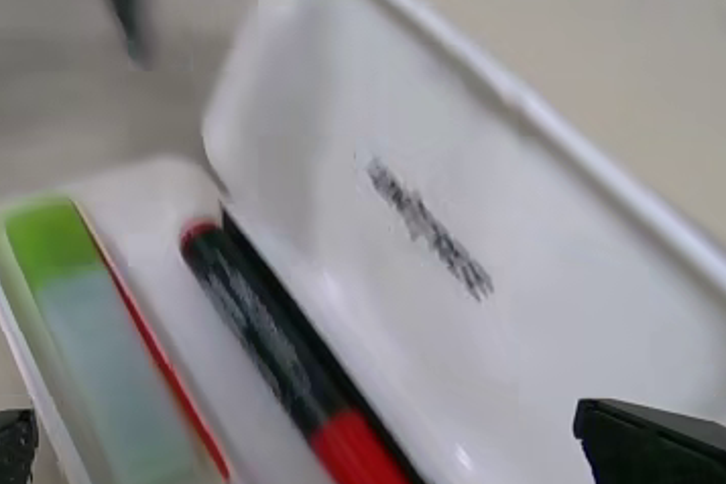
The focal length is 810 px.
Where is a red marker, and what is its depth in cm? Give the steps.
Location: (369, 476)
Edges: (273, 392), (318, 360)
Apparent size = √((318 − 273)² + (392 − 360)²) = 55 px
Actual size ≈ 1.6 cm
Distance = focal length × actual size / apparent size = 810 × 1.6 / 55 = 23.6 cm
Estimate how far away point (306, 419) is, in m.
0.23
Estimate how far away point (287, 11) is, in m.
0.26
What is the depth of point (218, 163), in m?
0.29
